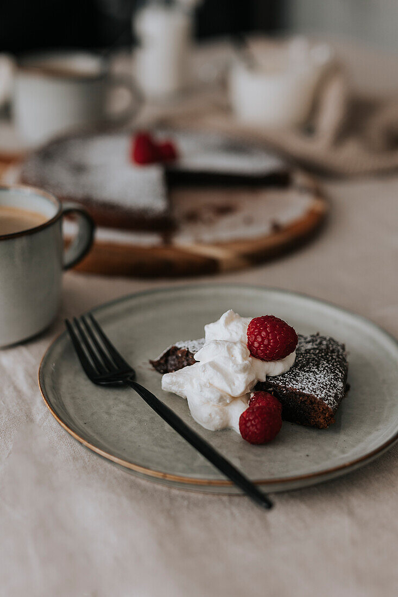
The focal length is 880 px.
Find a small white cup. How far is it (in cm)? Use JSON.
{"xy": [64, 94], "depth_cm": 80.5}
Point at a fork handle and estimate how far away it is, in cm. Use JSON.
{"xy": [201, 445], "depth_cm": 43.8}
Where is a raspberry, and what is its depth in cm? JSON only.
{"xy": [271, 338], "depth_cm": 46.9}
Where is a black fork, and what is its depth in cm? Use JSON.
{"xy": [124, 374], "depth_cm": 49.4}
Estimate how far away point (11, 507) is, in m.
0.437
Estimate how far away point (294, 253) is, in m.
0.670
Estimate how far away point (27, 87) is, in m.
0.796
